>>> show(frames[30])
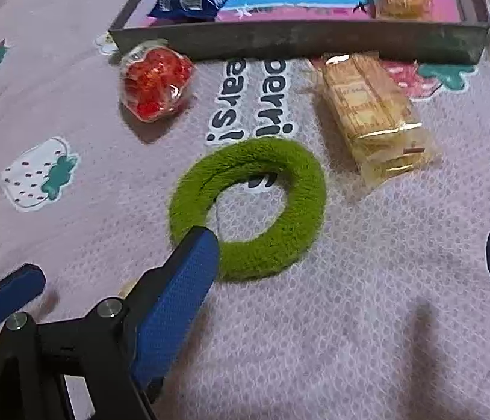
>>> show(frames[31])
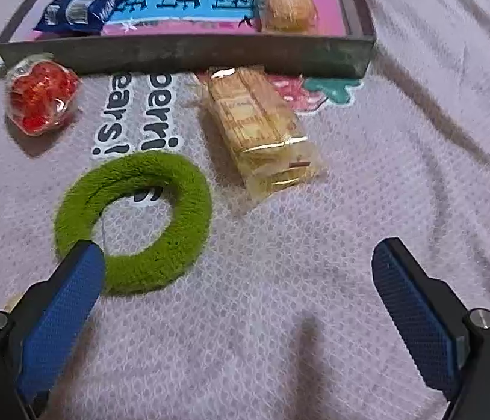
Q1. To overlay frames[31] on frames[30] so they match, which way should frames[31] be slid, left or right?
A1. Right

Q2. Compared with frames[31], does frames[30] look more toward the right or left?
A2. Left

